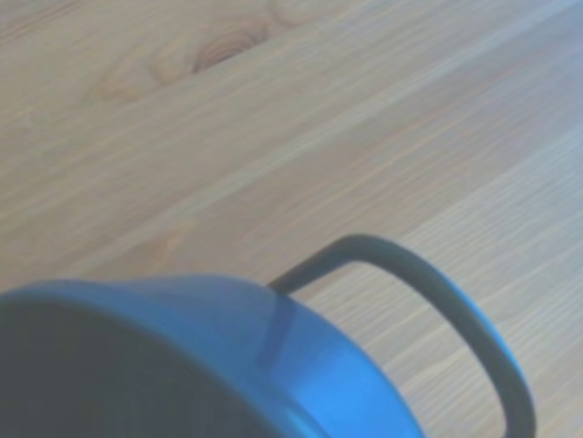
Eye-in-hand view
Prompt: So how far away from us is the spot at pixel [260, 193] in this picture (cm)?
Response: 26 centimeters

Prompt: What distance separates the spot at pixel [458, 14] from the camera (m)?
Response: 0.31 meters

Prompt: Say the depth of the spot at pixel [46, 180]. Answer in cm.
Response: 25 centimeters

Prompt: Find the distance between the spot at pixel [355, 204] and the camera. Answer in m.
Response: 0.26 meters

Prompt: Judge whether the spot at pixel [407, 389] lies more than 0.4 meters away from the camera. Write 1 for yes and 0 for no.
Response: 0

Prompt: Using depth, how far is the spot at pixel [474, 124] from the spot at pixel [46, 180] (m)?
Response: 0.16 meters

